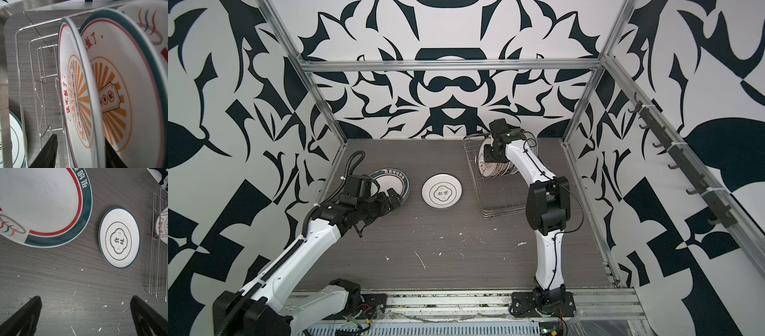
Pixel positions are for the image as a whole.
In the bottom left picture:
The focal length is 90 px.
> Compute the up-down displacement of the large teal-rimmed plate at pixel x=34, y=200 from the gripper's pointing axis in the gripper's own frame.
About 84 millimeters up.
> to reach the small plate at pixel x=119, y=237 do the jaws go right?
Yes
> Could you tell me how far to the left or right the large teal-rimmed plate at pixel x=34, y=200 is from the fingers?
96 millimeters left.
